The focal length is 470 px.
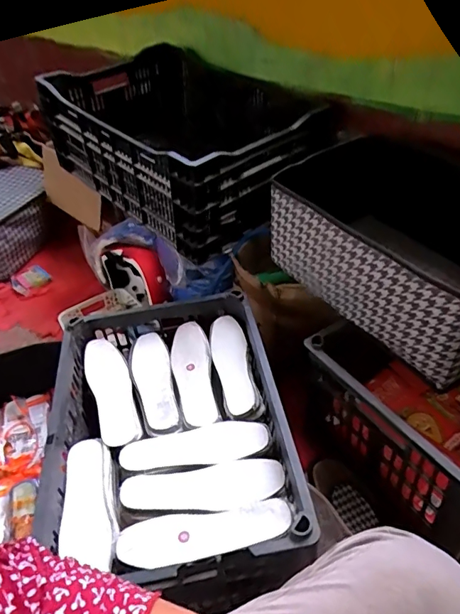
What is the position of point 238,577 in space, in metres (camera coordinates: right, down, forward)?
(0.010, 0.341, 0.590)

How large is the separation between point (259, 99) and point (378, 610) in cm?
107.1

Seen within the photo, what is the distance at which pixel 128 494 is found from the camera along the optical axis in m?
0.663

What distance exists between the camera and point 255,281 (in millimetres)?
936

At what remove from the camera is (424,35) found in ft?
3.180

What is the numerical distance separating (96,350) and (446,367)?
0.602 metres

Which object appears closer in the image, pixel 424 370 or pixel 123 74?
pixel 424 370

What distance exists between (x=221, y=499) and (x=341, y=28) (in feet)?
2.950

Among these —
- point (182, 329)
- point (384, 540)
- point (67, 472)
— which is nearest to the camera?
point (384, 540)

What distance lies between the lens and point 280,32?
985mm

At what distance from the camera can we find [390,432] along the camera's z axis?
0.714 m

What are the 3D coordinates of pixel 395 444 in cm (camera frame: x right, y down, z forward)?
(25.3, 21.0, 71.4)

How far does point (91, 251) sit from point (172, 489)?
2.781 ft

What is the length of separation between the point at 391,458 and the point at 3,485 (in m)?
0.718

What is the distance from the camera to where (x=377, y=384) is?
95.0cm

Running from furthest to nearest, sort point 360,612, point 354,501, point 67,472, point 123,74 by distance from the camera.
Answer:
point 123,74, point 354,501, point 67,472, point 360,612

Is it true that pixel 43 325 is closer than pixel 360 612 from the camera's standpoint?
No

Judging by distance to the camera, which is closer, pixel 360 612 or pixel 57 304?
pixel 360 612

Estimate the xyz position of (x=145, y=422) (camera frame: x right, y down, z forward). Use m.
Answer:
(-0.138, 0.188, 0.762)

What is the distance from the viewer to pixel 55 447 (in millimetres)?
687

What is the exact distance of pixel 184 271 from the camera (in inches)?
42.75

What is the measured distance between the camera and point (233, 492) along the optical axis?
65.4 centimetres

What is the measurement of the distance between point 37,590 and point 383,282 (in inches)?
22.25
